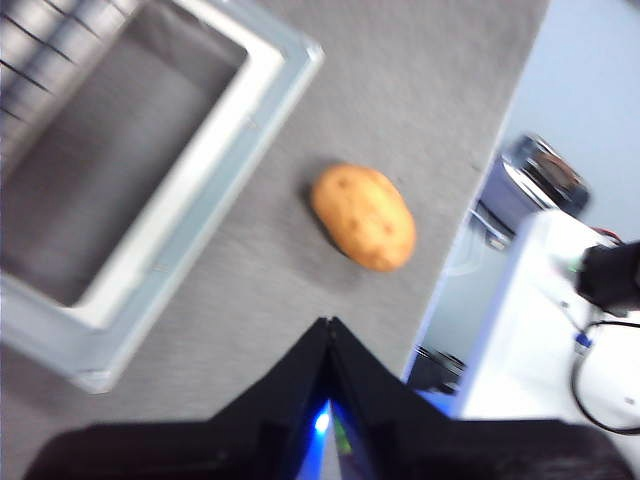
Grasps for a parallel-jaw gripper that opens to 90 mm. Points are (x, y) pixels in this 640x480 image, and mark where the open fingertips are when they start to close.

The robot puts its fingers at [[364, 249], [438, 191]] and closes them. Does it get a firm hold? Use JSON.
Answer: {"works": false, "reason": "finger_hits_object"}

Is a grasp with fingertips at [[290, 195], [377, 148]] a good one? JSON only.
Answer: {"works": false, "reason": "slips"}

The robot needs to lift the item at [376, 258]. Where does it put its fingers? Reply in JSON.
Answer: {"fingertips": [[324, 249], [397, 185]]}

